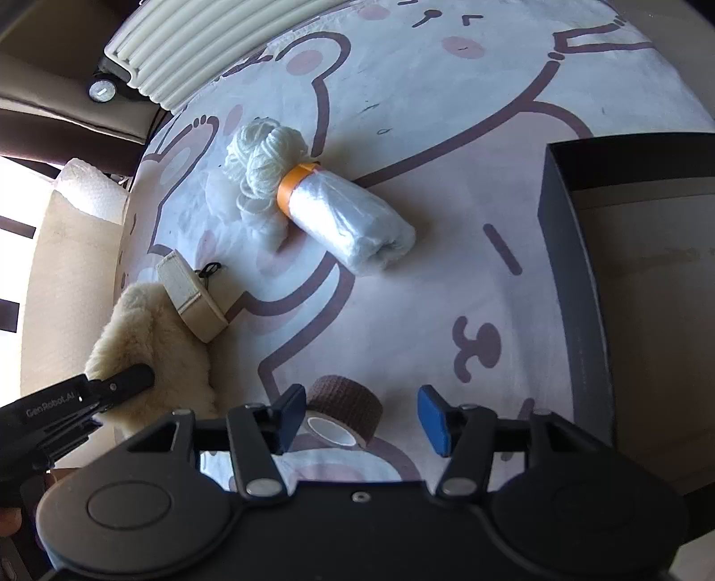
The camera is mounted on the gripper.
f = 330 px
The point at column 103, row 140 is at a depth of 37 centimeters.
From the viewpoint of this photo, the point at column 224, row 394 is 25 centimeters away.
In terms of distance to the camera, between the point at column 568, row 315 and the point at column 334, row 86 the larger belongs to the point at column 334, row 86.
